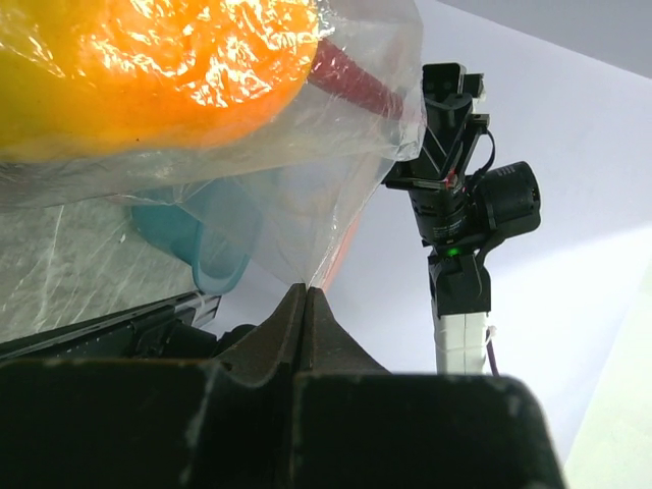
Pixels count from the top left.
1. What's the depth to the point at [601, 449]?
The camera is separated from the point at [601, 449] by 820 mm.
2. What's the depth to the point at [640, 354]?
The camera is separated from the point at [640, 354] by 811 mm.
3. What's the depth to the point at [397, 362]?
The camera is separated from the point at [397, 362] by 827 mm.
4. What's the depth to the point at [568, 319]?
The camera is separated from the point at [568, 319] by 813 mm.
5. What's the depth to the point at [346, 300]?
The camera is separated from the point at [346, 300] by 832 mm.
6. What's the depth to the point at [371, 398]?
The camera is separated from the point at [371, 398] by 32 mm.
